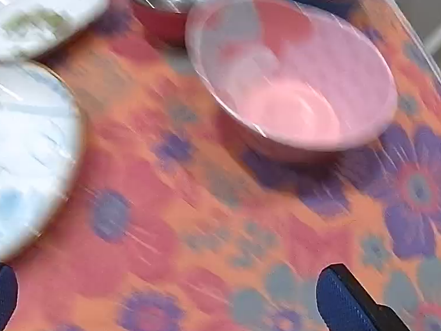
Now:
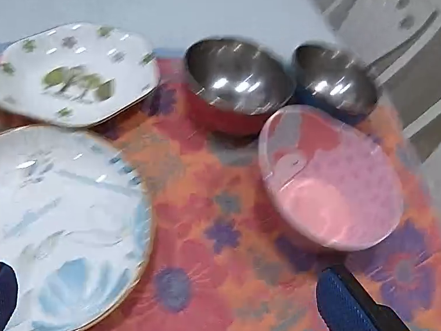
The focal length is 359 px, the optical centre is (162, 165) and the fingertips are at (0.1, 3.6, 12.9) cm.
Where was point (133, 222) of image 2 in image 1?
[68, 146]
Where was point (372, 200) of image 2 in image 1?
[361, 93]
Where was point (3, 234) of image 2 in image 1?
out of view
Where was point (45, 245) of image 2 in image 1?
out of view
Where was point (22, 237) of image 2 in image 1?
out of view
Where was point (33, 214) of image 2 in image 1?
out of view
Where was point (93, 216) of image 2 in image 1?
[30, 145]
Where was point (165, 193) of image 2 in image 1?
[109, 113]
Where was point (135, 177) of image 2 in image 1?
[73, 100]
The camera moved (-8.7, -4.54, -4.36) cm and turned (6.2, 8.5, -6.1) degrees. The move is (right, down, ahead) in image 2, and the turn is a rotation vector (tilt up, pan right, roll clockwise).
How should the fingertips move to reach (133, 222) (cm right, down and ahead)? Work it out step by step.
In image 1: (68, 146)
Lens distortion: small
Without the rotation = (68, 146) rotated by (-6.2, -8.5, 6.1) degrees = (9, 172)
Shift in x = 9 - 133 = -124 px
Pixels from centre = 9 - 162 = -153 px
Depth = (focal length · move right - pixels from centre · move ahead) / shift = (359 · (-8.7) - (-153) · (-4.36)) / (-124) = (-3123.3 - 667.08) / (-124) = -3790.38 / (-124) = 30.6 cm
Right of the camera = (x - centre x) · depth / focal length = (133 - 162) · 30.6 / 359 = -2.5 cm
Down from the camera = (y - centre y) · depth / focal length = (222 - 165) · 30.6 / 359 = 4.9 cm
Offset = (right, down, depth) - fingertips = (-2.5, 4.9, 30.6) - (0.1, 3.6, 12.9) = (-2.6, 1.3, 17.7) cm
Is that point where the fingertips would close? no
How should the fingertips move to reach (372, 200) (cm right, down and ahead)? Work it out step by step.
In image 1: (361, 93)
Lens distortion: too large to triangulate
Depth by eye ≈ 30.5 cm
Right of the camera ≈ 20.4 cm
Down from the camera ≈ 3.5 cm
Offset = (right, down, depth) - fingertips = (20.4, 3.5, 30.5) - (0.1, 3.6, 12.9) = (20.3, -0.1, 17.6) cm
Is that point where the fingertips would close? no
